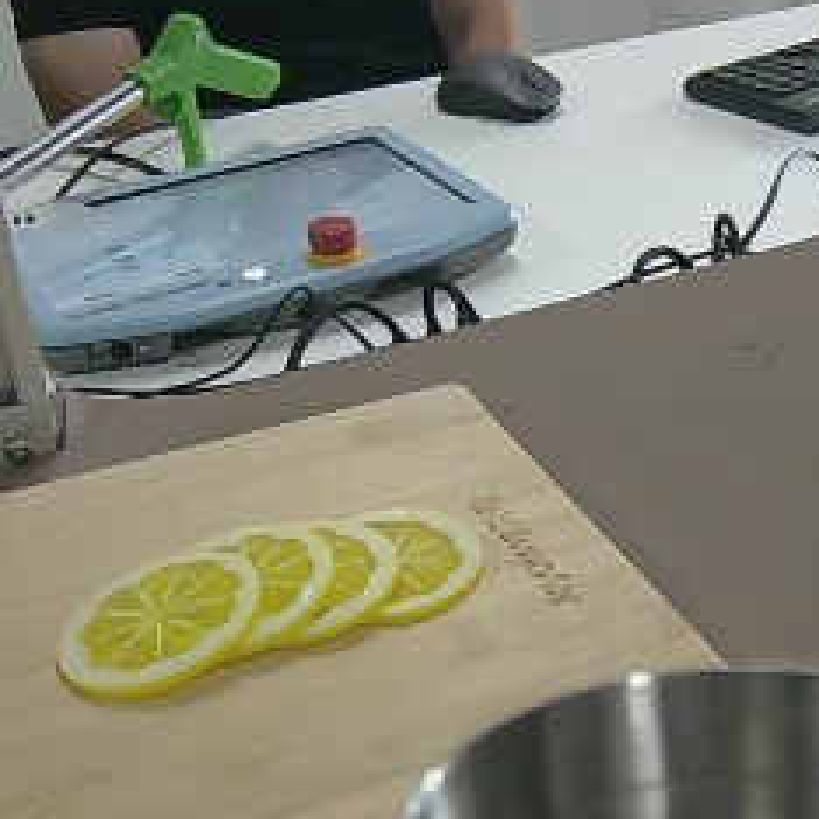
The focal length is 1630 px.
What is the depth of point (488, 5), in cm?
156.8
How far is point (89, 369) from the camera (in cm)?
89.2
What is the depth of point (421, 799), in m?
0.22
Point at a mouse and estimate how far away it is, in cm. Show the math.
Pixel: (488, 85)
Endpoints: (441, 79), (562, 92)
Span in pixels = sqrt((562 - 441)^2 + (92 - 79)^2) = 122 px
Physical span: about 9.6 cm
Depth = focal length * physical span / span in pixels = 1630 * 9.6 / 122 = 128.3 cm
